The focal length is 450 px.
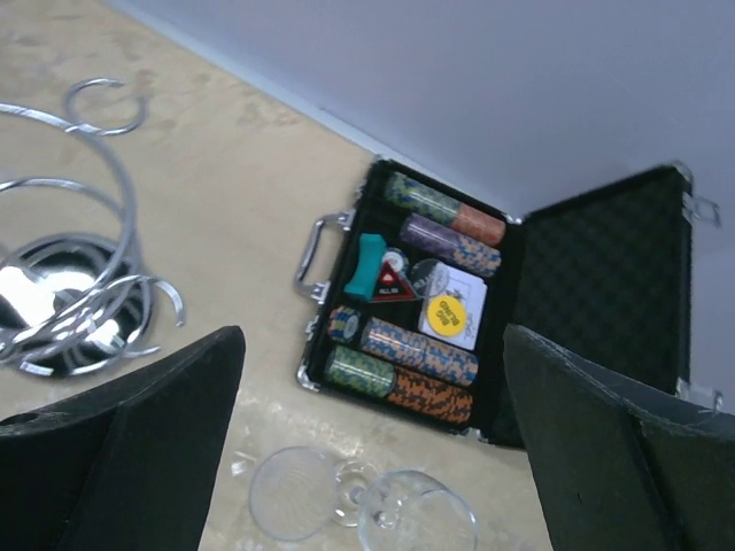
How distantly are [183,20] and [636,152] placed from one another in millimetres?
568

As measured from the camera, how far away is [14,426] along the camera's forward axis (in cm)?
6.8

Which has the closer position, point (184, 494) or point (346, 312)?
point (184, 494)

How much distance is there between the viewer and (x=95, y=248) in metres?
0.45

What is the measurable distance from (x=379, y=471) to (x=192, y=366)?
1.425 ft

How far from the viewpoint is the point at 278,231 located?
533mm

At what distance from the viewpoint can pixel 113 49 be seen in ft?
1.73

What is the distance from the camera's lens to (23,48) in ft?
1.61

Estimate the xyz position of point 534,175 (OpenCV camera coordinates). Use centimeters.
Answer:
(20.8, -14.1, 59.2)

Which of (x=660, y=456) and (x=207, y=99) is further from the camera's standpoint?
(x=207, y=99)

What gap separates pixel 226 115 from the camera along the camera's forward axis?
552 millimetres

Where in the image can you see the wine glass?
[356, 505]

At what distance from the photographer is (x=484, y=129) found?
55.4cm

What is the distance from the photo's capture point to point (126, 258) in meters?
0.46

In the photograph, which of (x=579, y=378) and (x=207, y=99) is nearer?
(x=579, y=378)

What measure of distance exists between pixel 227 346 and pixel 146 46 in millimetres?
561

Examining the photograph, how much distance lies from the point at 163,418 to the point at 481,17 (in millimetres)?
469

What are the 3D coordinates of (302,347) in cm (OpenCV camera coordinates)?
(-8.3, 7.2, 50.6)
